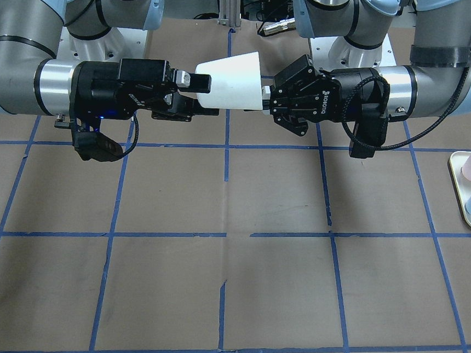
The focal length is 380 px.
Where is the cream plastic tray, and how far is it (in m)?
(463, 187), 0.939 m
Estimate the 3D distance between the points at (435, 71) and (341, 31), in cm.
51.0
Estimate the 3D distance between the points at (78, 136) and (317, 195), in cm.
58.2
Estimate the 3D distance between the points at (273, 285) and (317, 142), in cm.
39.2
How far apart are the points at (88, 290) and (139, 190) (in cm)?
24.5
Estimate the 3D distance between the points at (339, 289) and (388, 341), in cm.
13.2
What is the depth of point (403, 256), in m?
0.845
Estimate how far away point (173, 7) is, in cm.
227.6
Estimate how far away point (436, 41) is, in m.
0.499
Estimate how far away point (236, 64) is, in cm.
48.7
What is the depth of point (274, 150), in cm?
97.1
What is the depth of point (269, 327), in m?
0.765
